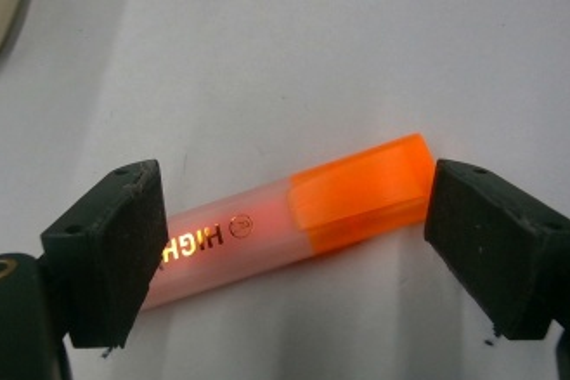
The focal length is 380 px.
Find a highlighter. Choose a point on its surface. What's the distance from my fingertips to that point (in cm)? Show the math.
Where the fingertips would meet: pixel (294, 192), depth ≈ 10.8 cm
Highlighter: pixel (357, 196), depth ≈ 10.6 cm
Ahead = object depth - fingertip depth = 10.6 - 10.8 = -0.2 cm
Right of the fingertips ≈ 1.8 cm
Down from the fingertips ≈ 0.1 cm
Distance = √(ahead² + right² + down²) = √((-0.2)² + 1.8² + 0.1²) = 1.8 cm
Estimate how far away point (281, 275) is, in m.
0.12
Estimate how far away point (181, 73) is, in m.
0.15
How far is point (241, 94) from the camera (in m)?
0.14
